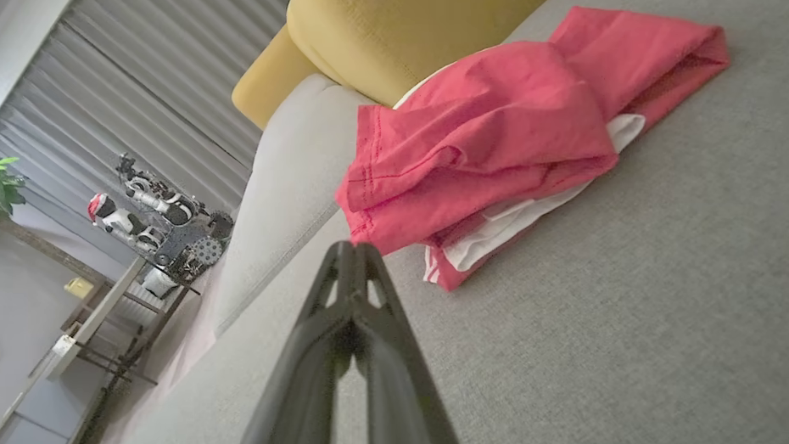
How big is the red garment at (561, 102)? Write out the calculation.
Actual size ≈ 22.4 cm
Edge pixels: (340, 204), (721, 30)
Apparent size = √((721 − 340)² + (204 − 30)²) = 419 px
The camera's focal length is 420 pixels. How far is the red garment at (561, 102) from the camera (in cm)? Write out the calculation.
Distance from the camera = focal length × actual size / apparent size = 420 × 22.4 / 419 = 22.5 cm
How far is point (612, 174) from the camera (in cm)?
22.6
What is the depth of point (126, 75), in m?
3.46
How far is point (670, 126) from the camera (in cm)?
21.7
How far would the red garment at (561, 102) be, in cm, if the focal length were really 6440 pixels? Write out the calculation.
Distance from the camera = focal length × actual size / apparent size = 6440 × 22.4 / 419 = 344.3 cm
